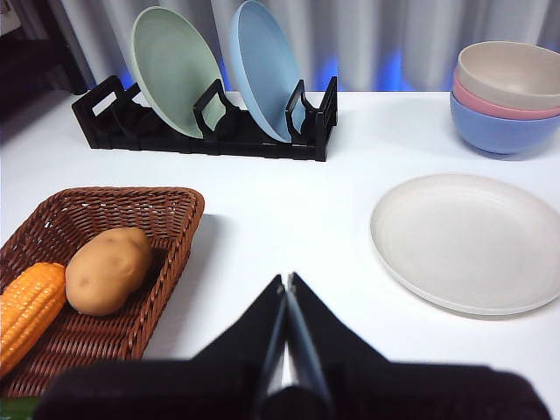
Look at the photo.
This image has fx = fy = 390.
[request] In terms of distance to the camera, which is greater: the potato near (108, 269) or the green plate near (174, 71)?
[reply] the green plate
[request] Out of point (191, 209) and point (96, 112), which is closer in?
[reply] point (191, 209)
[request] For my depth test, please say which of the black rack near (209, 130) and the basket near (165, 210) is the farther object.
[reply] the black rack
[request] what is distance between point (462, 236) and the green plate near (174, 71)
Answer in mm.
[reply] 481 millimetres
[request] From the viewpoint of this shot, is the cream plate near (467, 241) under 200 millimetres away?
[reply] no
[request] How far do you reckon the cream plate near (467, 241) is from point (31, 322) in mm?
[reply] 432 millimetres
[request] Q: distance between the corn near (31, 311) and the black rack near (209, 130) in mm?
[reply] 357 millimetres
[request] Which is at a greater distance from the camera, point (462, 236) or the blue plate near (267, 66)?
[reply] the blue plate near (267, 66)
